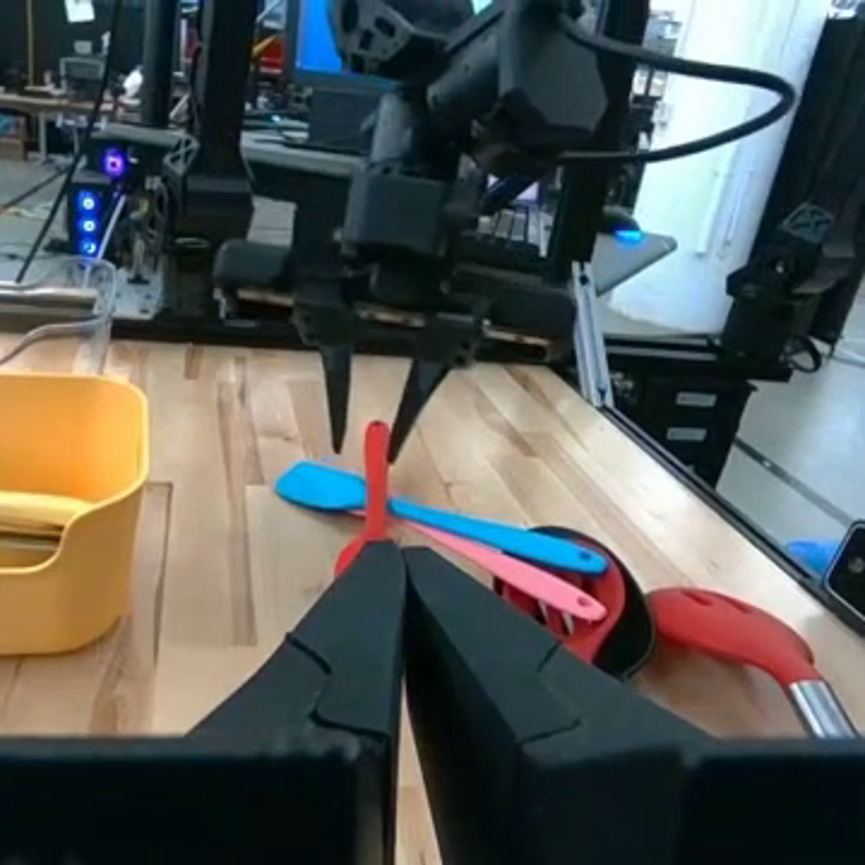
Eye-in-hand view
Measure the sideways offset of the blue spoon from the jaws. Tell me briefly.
Probably 0.8 inches left.

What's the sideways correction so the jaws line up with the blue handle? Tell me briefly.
Something like 3.4 inches right.

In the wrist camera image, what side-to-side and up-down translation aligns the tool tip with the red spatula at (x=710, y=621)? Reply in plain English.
Needs 6.7 inches right and 6.0 inches down to point at the red spatula at (x=710, y=621).

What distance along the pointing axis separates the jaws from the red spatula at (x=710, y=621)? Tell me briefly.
8.8 inches more.

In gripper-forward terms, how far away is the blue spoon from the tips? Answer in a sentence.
It's 14.4 inches.

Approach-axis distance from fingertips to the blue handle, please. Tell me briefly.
Roughly 9.9 inches ahead of the tips.

